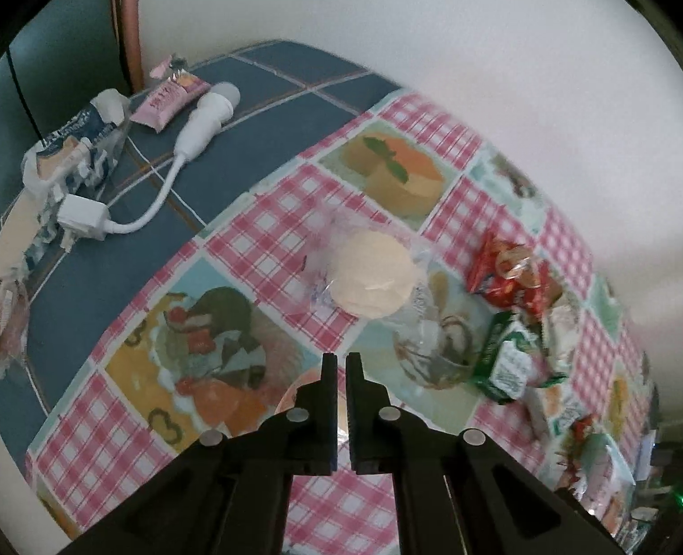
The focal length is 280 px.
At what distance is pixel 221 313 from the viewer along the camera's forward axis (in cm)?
17.0

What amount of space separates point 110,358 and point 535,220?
443 millimetres

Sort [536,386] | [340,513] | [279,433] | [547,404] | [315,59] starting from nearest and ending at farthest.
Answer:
[279,433]
[340,513]
[547,404]
[536,386]
[315,59]

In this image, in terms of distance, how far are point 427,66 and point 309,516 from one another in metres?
0.533

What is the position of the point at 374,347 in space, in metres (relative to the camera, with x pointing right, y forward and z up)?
(0.023, 0.184, -0.048)

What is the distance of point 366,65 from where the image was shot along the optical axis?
1.189 ft

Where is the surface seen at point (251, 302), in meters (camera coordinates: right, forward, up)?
(-0.061, 0.178, -0.016)

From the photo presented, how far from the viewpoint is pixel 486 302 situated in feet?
0.730

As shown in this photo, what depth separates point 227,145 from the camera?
23.0cm

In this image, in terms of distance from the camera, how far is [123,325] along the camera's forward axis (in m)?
0.147

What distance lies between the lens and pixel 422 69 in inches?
12.61

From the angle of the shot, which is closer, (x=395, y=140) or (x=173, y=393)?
(x=173, y=393)

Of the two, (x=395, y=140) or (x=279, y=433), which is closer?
(x=279, y=433)

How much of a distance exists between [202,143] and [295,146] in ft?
0.298

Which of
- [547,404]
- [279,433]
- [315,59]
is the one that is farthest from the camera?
[315,59]

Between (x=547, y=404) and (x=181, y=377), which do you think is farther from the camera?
(x=547, y=404)

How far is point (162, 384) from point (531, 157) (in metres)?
0.497

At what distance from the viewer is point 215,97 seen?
0.691 ft

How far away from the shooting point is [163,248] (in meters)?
0.176

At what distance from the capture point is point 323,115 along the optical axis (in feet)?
0.907

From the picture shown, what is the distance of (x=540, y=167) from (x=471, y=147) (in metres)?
0.136

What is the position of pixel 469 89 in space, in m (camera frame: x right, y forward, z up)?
(0.188, 0.301, 0.277)

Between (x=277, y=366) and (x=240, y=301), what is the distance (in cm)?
5.1
